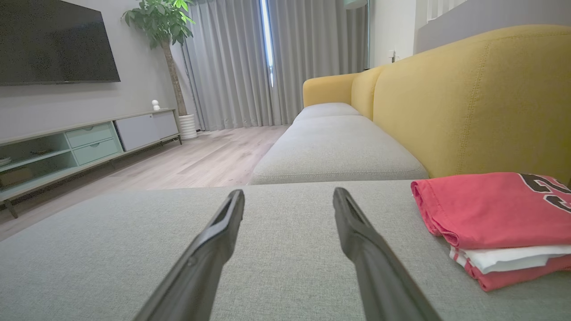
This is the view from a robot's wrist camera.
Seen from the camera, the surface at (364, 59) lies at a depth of 316.9 centimeters.
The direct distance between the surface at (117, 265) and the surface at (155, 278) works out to 7.7 centimeters.
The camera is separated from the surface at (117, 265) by 29.3 centimeters.
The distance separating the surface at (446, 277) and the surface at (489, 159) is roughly 45.6 centimeters.
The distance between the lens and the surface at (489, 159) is 51.1 centimeters.
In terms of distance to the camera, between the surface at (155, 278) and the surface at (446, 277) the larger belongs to the surface at (155, 278).
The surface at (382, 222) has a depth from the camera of 31.7 centimeters.
